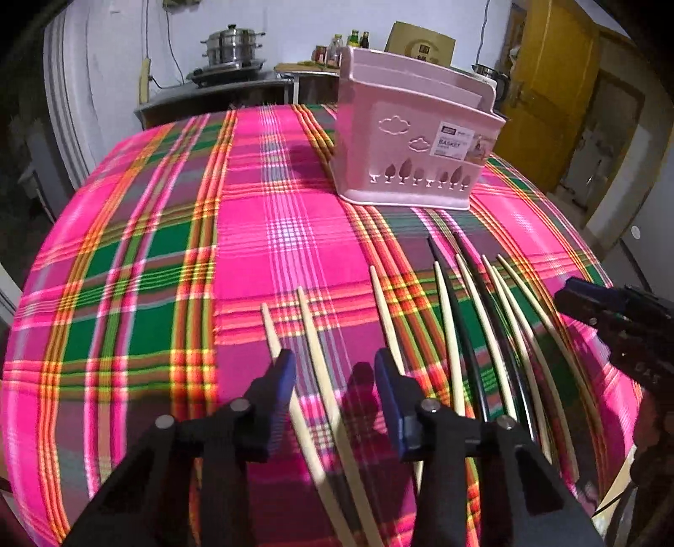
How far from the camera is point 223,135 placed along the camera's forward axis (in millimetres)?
312

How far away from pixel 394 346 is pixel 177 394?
0.123 m

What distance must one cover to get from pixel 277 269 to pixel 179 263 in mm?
74

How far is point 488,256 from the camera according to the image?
0.656ft

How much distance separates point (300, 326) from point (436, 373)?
0.083m

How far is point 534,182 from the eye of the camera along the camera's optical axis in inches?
53.74

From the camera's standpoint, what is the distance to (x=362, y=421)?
117 millimetres

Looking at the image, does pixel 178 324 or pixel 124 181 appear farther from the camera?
pixel 124 181

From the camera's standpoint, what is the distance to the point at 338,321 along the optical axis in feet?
0.493

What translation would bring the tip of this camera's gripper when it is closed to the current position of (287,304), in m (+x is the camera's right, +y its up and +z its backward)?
(-0.028, 0.025, -0.023)

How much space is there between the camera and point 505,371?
0.443ft

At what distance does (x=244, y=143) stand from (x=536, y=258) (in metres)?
0.381

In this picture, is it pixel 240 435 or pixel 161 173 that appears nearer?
pixel 240 435

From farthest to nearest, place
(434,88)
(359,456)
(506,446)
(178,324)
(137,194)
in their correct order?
(137,194) > (434,88) > (178,324) > (359,456) > (506,446)

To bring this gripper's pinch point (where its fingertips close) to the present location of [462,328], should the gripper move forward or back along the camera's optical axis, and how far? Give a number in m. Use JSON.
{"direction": "forward", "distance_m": 0.021}

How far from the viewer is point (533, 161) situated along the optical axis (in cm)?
121.2

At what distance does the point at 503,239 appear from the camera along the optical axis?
0.218 m

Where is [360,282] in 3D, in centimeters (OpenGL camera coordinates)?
(1.8, 0.4, -16.9)

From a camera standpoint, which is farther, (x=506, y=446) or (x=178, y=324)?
(x=178, y=324)

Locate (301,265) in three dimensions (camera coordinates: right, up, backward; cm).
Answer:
(-2.1, 1.6, -17.2)

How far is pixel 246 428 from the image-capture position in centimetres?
7.1

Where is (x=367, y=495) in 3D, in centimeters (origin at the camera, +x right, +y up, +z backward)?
(1.6, -9.9, -9.4)

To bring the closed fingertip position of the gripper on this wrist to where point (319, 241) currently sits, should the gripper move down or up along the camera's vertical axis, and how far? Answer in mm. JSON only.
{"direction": "up", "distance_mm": 70}

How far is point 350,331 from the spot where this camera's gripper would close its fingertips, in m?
0.022

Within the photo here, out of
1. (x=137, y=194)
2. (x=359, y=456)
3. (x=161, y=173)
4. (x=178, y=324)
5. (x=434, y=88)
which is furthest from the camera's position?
(x=161, y=173)

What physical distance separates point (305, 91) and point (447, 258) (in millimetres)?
1371

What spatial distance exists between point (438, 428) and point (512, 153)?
177.8 cm
